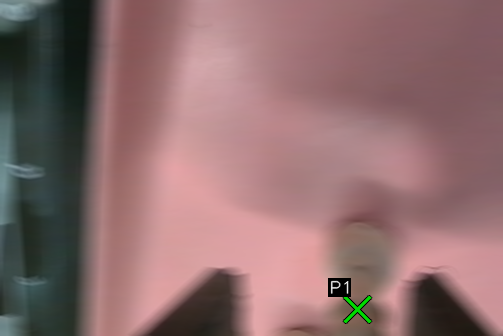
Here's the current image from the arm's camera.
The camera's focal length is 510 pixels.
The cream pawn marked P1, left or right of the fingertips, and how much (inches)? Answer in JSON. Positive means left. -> {"left_in": -0.2}
